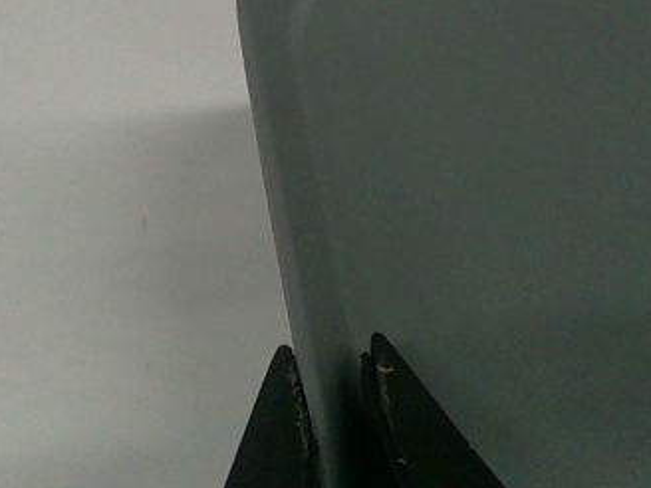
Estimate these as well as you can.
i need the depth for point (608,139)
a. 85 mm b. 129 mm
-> b.
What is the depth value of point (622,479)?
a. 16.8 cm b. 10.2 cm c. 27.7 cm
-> b.
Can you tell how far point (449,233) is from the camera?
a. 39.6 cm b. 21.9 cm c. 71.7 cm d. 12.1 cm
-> d.
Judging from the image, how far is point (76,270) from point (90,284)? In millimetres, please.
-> 6 mm
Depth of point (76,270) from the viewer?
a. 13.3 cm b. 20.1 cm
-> b.
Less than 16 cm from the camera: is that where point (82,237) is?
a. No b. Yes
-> a.
